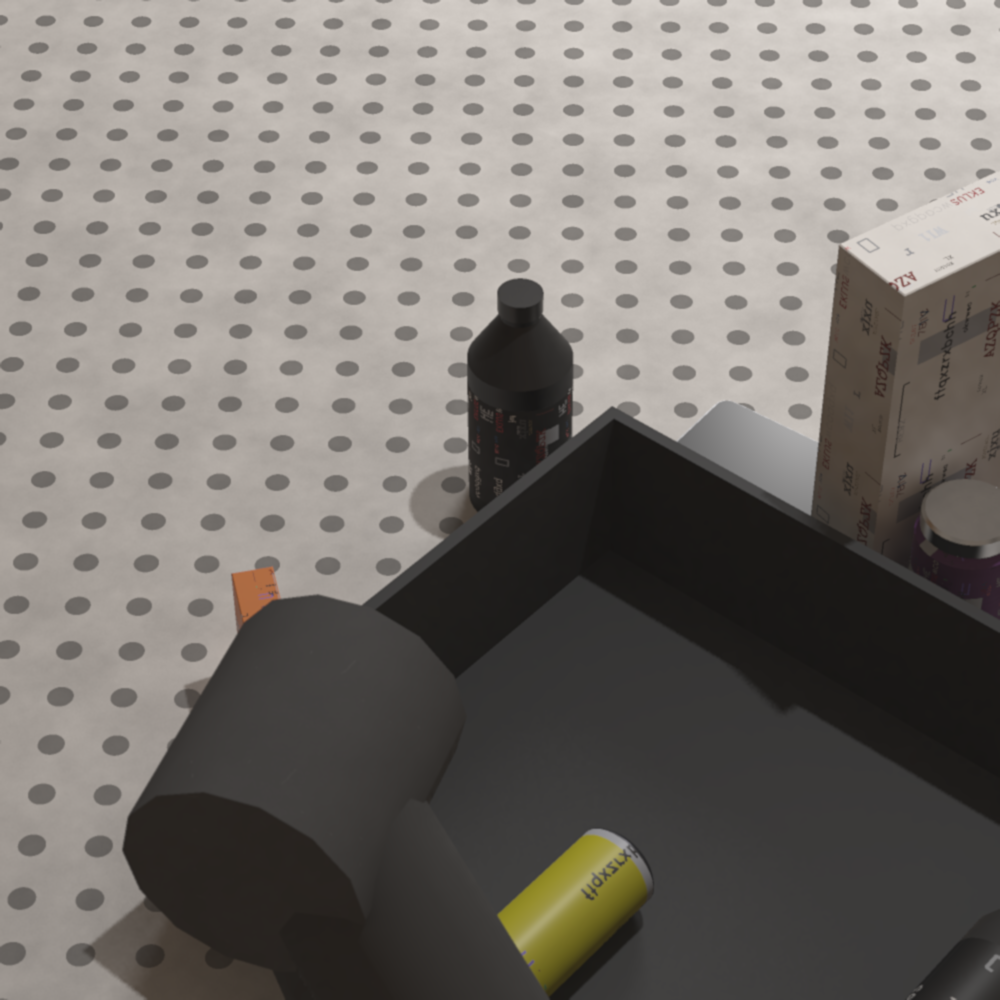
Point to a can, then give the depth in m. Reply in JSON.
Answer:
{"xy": [578, 904], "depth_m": 1.529}

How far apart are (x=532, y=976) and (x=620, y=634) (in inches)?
29.54

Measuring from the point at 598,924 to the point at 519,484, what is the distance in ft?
0.96

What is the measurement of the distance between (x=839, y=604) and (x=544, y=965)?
31.6cm

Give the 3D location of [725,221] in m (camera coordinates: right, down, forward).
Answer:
(0.172, -0.213, 2.073)

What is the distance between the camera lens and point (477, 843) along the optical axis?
1.62m

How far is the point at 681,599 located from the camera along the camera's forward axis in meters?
1.77

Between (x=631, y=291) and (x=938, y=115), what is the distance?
1.107 ft

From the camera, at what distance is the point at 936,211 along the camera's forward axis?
1602mm

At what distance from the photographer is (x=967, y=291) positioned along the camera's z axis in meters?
1.58

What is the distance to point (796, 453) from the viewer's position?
1869mm

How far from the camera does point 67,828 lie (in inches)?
64.52

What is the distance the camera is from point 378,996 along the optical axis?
981mm

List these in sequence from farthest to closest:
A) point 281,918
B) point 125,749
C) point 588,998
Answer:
point 125,749 → point 588,998 → point 281,918

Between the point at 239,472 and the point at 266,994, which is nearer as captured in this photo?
the point at 266,994

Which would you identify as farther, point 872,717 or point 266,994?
point 872,717

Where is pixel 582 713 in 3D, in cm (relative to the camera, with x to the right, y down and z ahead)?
(5.2, 13.4, 170.1)

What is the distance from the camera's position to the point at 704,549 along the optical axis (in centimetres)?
173.8
